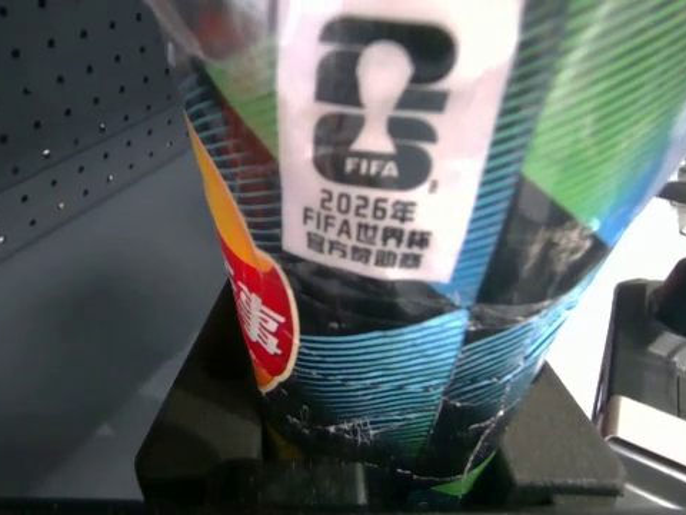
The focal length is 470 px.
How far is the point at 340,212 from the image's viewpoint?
48 millimetres

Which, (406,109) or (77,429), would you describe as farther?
(77,429)

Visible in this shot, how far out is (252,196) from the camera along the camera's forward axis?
0.166ft

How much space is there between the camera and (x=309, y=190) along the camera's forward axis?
0.155ft

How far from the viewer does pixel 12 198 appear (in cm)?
31.1

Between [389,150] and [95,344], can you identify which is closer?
[389,150]

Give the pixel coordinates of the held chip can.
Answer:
(429, 286)

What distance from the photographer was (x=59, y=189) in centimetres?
34.3

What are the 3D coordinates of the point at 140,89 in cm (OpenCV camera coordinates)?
(-16.5, -13.7, 37.9)

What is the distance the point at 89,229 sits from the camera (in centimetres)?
36.9

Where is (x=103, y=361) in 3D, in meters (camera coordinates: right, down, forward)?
(-0.153, 0.066, 0.294)

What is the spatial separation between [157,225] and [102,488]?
213 mm

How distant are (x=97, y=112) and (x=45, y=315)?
6.08 inches

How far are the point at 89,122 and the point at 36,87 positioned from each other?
5.2 cm

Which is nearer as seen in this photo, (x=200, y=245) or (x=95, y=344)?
(x=95, y=344)

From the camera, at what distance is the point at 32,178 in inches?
12.52

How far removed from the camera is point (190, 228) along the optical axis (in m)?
0.400
